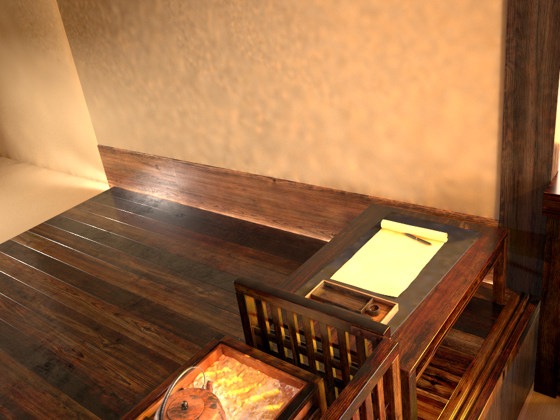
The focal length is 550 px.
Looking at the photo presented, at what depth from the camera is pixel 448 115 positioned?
2.23 metres

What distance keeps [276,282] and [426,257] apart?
83 cm

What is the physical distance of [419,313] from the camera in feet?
5.96

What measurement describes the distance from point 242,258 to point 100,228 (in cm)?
108

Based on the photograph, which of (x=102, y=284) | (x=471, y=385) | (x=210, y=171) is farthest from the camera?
(x=210, y=171)

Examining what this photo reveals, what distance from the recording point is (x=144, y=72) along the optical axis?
129 inches

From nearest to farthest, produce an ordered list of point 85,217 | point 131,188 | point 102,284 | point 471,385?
point 471,385 < point 102,284 < point 85,217 < point 131,188

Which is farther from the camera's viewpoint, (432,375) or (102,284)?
(102,284)

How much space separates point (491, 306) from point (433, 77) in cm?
97

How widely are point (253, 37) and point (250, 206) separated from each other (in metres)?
0.99

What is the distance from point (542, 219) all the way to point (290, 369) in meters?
1.18

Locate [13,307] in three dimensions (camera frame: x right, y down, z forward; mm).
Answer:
(-1341, 489, 2782)

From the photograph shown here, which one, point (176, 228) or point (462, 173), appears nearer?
point (462, 173)

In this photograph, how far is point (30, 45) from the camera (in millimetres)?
4006

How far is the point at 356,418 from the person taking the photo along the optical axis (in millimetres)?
1382

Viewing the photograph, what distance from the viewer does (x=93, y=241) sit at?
3.30 metres

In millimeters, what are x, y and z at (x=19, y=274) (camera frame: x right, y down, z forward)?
(-1448, 357, 3071)

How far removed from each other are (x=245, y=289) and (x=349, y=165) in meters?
1.06

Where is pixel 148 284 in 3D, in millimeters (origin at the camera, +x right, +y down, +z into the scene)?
(-666, 378, 2801)

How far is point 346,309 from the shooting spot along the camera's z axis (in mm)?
1853

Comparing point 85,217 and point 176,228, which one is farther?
point 85,217

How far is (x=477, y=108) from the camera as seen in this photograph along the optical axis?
7.04 ft

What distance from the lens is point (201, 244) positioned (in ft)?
10.1
